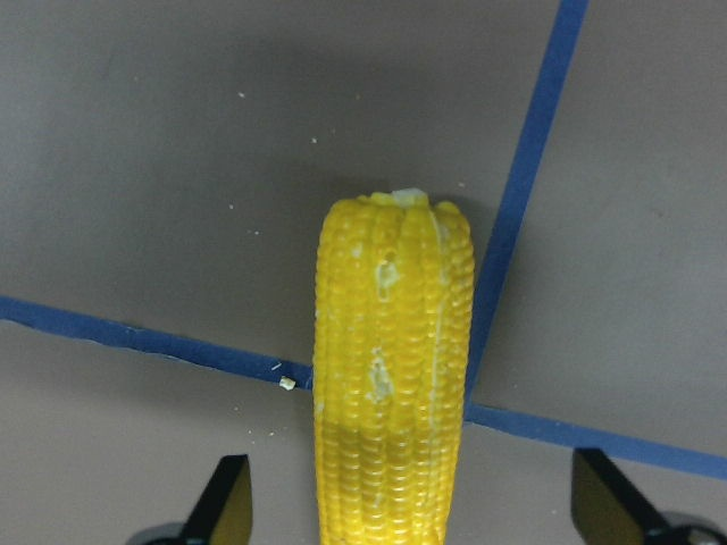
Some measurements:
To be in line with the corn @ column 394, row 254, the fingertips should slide 0.4 cm to the left.
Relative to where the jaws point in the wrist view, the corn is 6.4 cm up.
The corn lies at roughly 15.2 cm from the camera.
